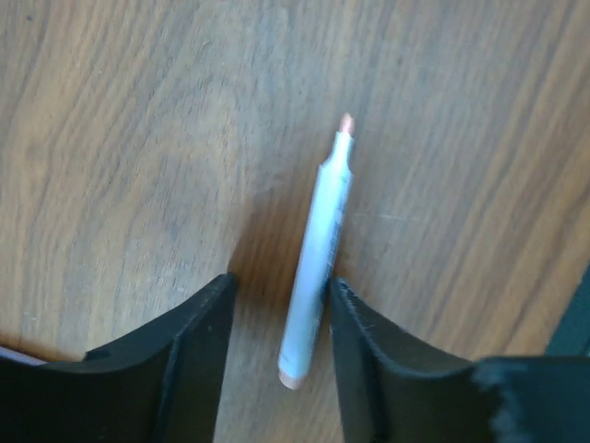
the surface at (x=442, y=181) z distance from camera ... 14.5cm
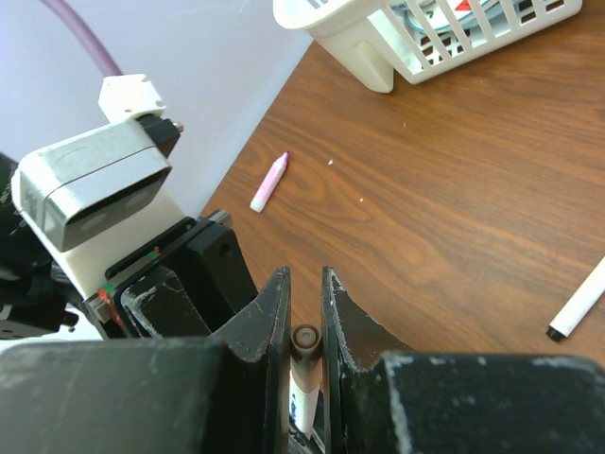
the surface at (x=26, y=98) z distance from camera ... 50.1cm
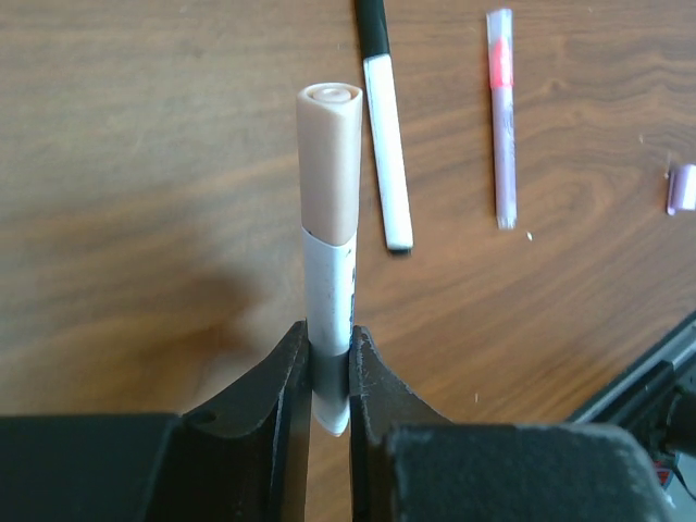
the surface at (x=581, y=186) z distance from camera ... 30.6cm
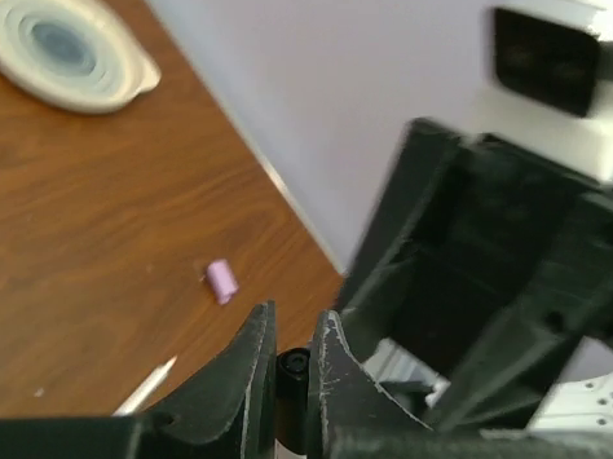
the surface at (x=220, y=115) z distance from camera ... 74.5cm
